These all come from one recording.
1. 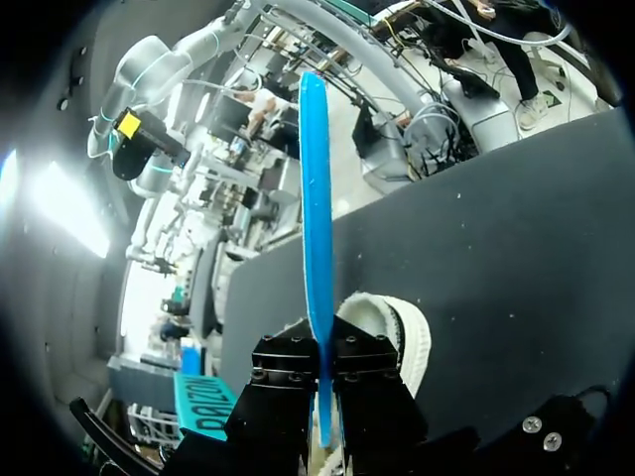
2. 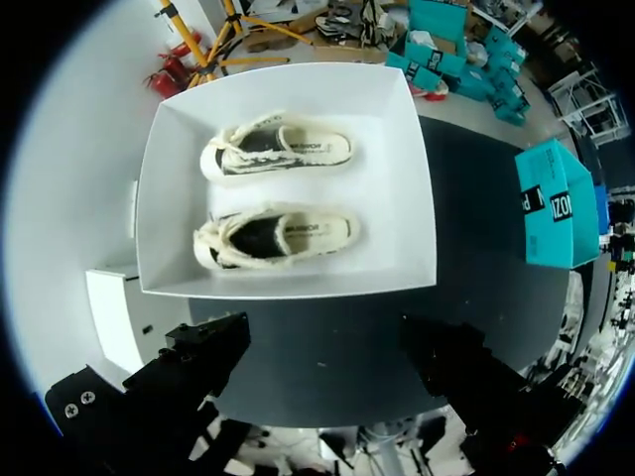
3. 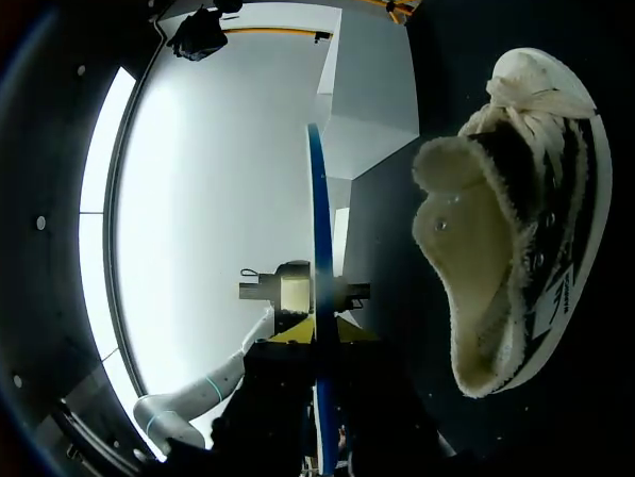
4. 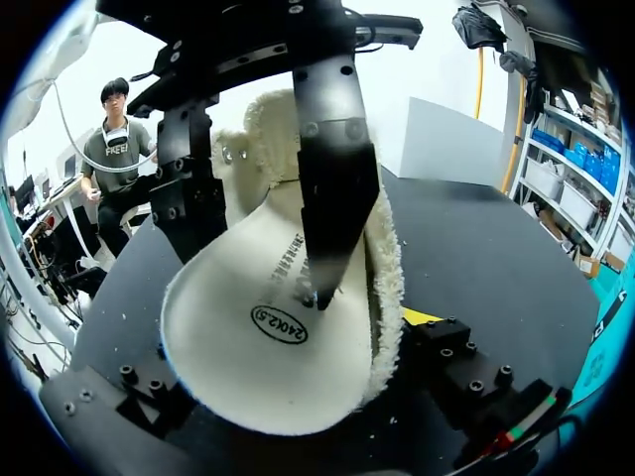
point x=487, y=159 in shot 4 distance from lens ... 13 in.
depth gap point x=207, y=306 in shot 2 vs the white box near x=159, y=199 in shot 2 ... 4 in.
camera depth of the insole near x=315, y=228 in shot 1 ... 3 in.
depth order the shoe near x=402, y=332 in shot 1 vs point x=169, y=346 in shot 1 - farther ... Point x=169, y=346 in shot 1.
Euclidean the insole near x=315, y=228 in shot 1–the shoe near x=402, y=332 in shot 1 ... 4 in.
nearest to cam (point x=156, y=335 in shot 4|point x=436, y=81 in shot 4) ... Point x=156, y=335 in shot 4.
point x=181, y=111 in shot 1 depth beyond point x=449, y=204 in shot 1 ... 123 in.
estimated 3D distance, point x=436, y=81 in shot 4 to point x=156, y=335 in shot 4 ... 73 in.
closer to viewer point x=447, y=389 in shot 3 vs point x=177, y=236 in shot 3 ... Point x=447, y=389 in shot 3.
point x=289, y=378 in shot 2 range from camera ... 14 in.
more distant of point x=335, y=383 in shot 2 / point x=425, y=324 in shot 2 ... Point x=335, y=383 in shot 2.
